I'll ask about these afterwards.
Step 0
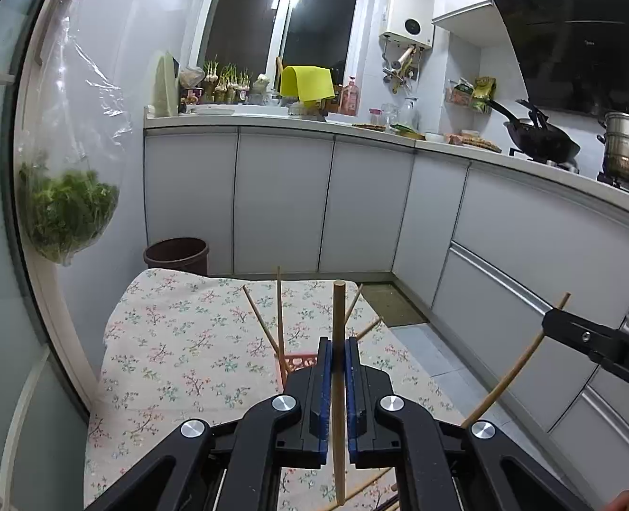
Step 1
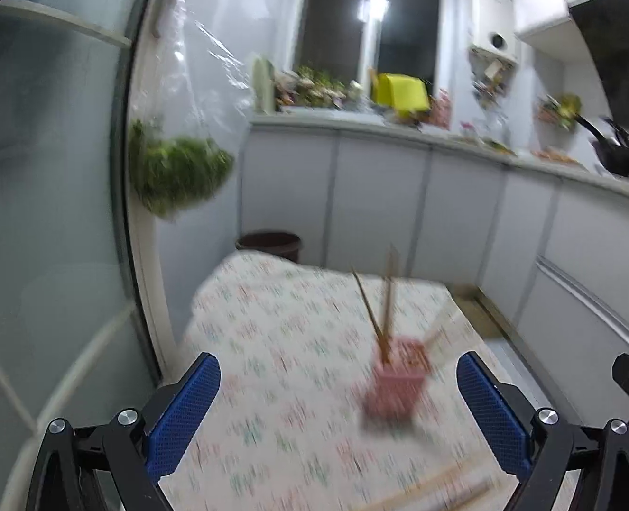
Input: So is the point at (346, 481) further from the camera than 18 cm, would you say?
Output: Yes.
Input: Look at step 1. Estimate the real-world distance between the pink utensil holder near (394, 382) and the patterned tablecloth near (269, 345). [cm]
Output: Straight line: 25.2 cm.
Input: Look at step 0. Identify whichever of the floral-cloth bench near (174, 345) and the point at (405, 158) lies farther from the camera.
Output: The point at (405, 158) is farther.
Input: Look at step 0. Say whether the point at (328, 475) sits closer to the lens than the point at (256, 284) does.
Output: Yes.
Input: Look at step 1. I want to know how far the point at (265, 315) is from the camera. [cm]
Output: 59.1 cm or so.
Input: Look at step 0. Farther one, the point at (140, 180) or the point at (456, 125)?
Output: It's the point at (456, 125).
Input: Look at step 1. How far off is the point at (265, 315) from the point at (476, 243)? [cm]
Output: Just about 111.7 cm.
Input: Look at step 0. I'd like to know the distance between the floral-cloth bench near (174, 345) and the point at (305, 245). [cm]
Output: It comes to 88.2 cm.
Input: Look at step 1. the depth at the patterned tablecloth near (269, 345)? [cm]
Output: I'd estimate 51.1 cm.
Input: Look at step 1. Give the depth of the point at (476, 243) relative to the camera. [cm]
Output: Somewhere near 125.5 cm.
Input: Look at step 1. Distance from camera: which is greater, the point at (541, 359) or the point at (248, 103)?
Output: My answer is the point at (541, 359).
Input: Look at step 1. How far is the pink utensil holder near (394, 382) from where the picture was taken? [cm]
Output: The pink utensil holder near (394, 382) sits about 34.1 cm away.
